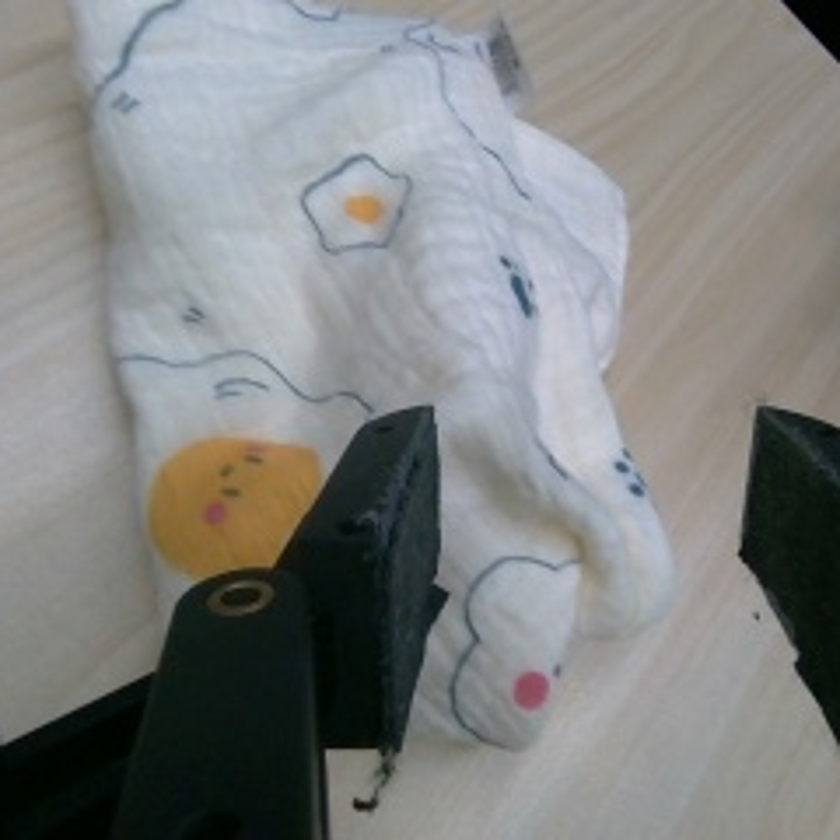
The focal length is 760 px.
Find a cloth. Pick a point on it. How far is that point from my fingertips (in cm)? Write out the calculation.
Where the fingertips would meet: pixel (593, 470), depth ≈ 11.4 cm
Cloth: pixel (365, 271), depth ≈ 17.2 cm
Ahead = object depth - fingertip depth = 17.2 - 11.4 = 5.8 cm
Right of the fingertips ≈ -4.6 cm
Down from the fingertips ≈ -4.1 cm
Distance = sqrt(ahead^2 + right^2 + down^2) = sqrt(5.8^2 + (-4.6)^2 + (-4.1)^2) = 8.5 cm
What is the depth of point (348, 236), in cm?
17.6
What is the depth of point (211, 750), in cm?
5.2
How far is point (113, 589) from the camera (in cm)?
15.4
